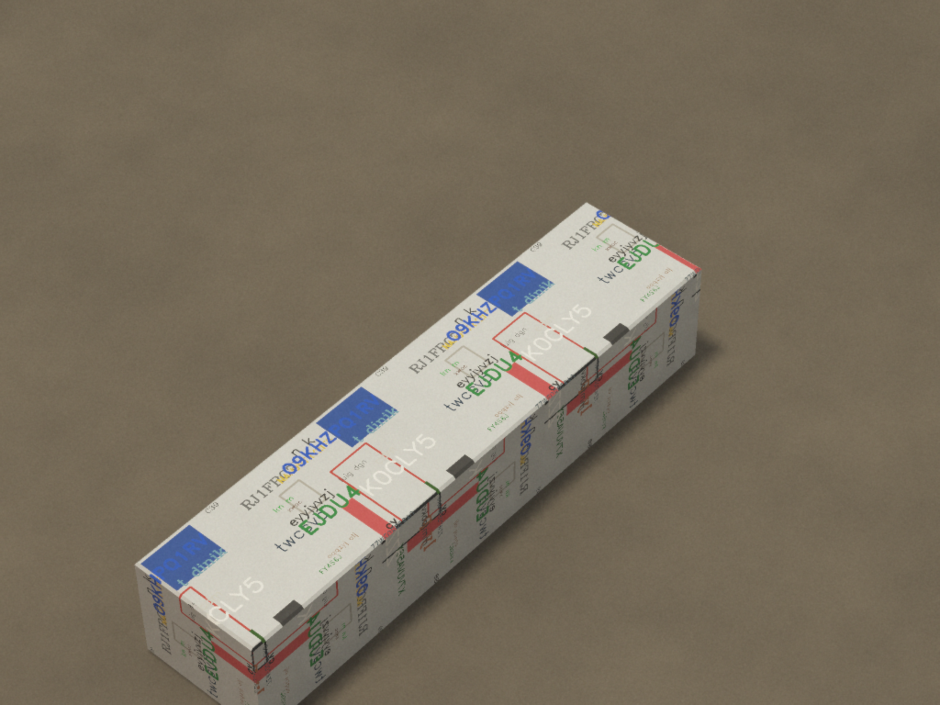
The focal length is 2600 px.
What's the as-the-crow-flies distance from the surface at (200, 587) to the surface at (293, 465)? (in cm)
4.8 centimeters
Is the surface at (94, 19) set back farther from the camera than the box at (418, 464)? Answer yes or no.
Yes
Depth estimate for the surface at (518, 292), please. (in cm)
75.7 centimeters
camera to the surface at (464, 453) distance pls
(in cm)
71.4 centimeters
